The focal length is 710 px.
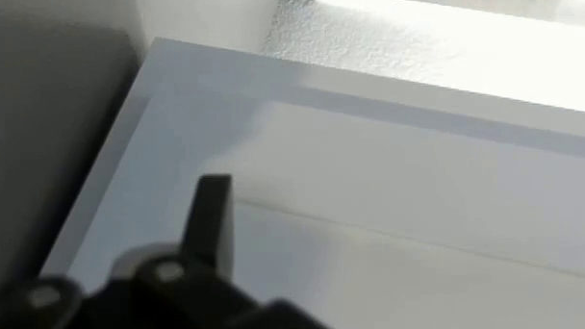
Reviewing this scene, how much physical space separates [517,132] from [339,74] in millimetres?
94

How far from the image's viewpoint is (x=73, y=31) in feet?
1.11

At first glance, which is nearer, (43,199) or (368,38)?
(43,199)

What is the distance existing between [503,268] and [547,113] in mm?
95

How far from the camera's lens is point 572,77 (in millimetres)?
731

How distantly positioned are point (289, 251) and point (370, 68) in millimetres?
464

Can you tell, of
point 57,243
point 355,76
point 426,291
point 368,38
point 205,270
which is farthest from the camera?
point 368,38

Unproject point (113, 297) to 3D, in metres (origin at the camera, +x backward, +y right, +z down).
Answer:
(-0.117, -0.030, 0.022)

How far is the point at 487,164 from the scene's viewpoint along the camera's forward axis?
33.3 centimetres

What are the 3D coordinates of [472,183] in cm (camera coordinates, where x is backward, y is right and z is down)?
(-32.7, 8.3, 0.8)

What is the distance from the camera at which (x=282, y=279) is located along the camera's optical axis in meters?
0.31

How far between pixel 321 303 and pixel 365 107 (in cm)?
10.5

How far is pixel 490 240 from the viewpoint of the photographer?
1.019 ft

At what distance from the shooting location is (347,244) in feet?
1.02

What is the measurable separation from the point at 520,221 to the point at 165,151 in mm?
169

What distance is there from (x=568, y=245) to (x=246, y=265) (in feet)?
0.46

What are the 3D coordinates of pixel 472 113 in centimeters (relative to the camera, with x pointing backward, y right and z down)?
(-35.3, 9.0, -2.6)

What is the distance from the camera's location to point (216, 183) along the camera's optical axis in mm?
151

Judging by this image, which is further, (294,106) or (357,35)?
(357,35)

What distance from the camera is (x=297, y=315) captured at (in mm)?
98

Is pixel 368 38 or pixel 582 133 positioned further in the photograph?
pixel 368 38

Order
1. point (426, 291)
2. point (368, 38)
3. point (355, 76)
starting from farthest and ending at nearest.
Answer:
point (368, 38) → point (355, 76) → point (426, 291)

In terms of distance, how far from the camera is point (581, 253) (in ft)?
1.01
